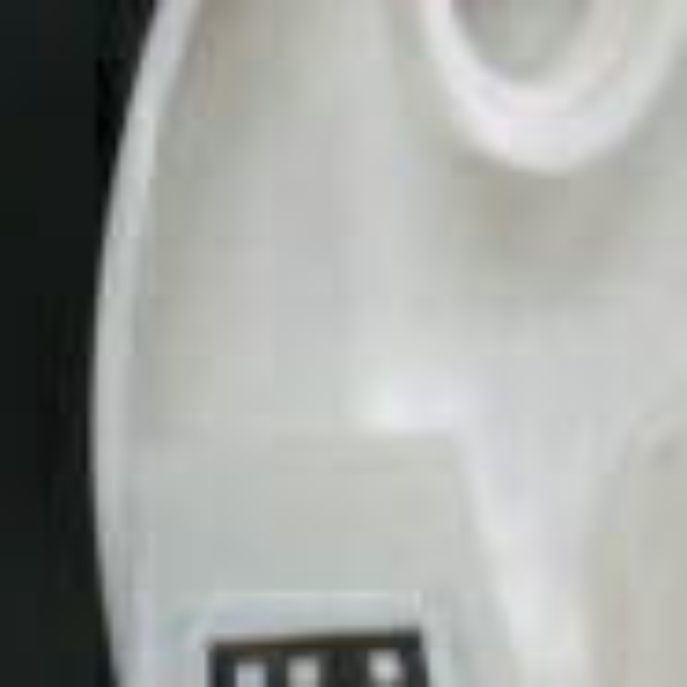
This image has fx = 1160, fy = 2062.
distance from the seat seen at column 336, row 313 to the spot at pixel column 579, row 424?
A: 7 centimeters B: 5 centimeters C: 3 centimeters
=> C
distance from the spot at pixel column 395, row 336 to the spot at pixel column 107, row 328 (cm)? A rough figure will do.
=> 4 centimeters
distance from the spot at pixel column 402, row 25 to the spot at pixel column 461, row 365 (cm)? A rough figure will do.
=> 3 centimeters
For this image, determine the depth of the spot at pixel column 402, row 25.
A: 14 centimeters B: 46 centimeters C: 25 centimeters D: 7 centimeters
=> A
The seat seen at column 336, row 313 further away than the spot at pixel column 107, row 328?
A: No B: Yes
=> B
